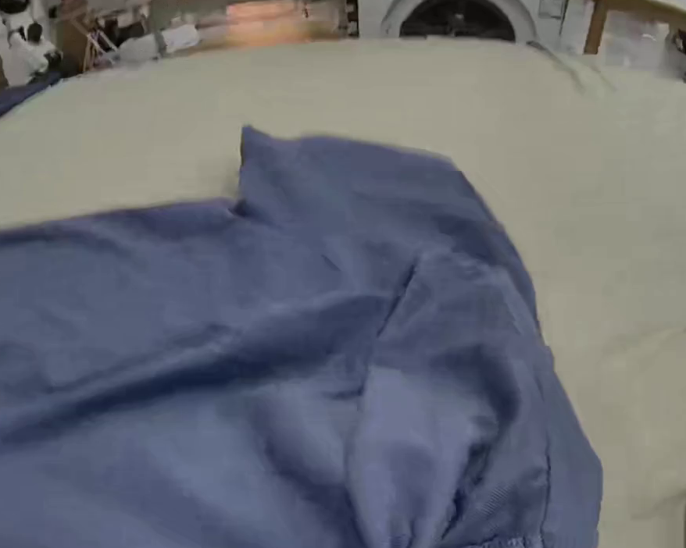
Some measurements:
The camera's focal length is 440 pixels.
For this image, determine the depth of the spot at 285,446. No need to be exact. Write numbers in words.
sixteen centimetres
need distance the spot at 359,87 to the spot at 624,438
No need to be exact. Write numbers in words.
fifty-three centimetres
depth check: the spot at 590,460 beyond the spot at 359,87?
no
How far back from the lens is the spot at 605,2? No need to be exact. Write numbers in words.
one hundred centimetres
Please compare the spot at 624,438 and the spot at 637,78 and say which is nearer to the camera.
the spot at 624,438
Is the spot at 259,108 more distant from the camera than 70 centimetres?
no
The spot at 590,460 to the spot at 605,2, how far? No need to be exact. Write numbers in words.
one hundred thirty-seven centimetres
